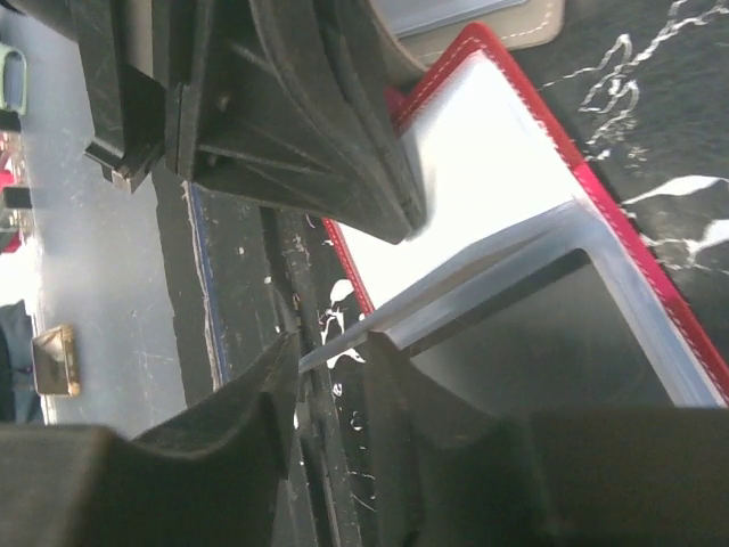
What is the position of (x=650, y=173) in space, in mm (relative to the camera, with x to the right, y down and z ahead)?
(77, -27, 137)

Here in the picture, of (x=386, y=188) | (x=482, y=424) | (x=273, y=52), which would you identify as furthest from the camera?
(x=386, y=188)

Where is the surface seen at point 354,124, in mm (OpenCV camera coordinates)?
(-3, -43, 142)

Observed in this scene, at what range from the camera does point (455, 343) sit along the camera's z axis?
183mm

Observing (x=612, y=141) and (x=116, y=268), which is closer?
(x=612, y=141)

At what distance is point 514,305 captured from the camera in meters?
0.166

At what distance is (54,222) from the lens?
1.795 ft

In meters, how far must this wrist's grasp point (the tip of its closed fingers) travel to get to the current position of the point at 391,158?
0.061

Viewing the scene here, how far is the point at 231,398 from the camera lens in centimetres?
9.1

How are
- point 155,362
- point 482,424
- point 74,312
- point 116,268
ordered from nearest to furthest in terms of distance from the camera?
point 482,424, point 155,362, point 116,268, point 74,312

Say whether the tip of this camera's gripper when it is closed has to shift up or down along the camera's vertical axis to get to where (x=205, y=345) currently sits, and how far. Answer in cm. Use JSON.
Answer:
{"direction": "down", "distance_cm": 2.6}

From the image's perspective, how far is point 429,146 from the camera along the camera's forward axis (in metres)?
0.177

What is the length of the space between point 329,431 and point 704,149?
185 mm

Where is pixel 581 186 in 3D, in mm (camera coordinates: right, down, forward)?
(62, -25, 144)

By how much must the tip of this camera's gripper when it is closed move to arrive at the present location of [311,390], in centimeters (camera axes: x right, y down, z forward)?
(-1.7, 3.9, 10.2)

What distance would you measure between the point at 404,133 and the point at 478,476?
15.7cm

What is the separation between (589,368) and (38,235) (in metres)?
0.672

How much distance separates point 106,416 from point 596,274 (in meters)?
0.461

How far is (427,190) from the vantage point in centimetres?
17.9

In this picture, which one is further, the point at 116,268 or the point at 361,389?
the point at 116,268

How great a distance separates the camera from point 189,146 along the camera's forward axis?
146 millimetres

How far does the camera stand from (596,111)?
14.5cm

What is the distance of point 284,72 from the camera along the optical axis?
0.379ft

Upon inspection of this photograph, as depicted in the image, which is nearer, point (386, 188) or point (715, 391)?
point (715, 391)

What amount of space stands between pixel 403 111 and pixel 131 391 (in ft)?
1.139

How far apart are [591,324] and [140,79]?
0.481ft

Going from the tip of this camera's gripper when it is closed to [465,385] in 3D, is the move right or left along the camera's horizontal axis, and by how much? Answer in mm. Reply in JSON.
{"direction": "right", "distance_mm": 46}
